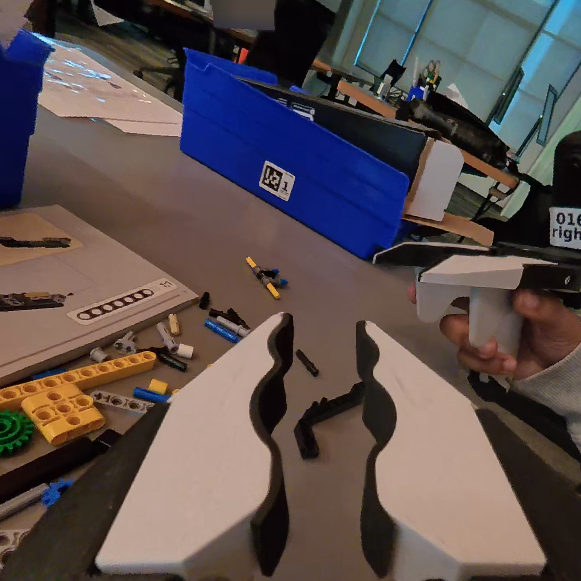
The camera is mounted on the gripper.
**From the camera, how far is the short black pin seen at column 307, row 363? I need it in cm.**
28.6 centimetres.

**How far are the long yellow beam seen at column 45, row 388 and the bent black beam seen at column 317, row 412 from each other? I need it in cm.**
13.4 centimetres.

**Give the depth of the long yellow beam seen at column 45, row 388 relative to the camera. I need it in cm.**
19.5 centimetres.

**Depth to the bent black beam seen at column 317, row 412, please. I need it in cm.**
23.9 centimetres.

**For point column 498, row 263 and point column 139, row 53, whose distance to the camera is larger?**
Point column 139, row 53.

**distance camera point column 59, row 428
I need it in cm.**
18.0 centimetres.

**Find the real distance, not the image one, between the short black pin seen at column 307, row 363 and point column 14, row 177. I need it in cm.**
22.4 centimetres.

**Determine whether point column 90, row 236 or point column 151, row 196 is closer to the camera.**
Point column 90, row 236.

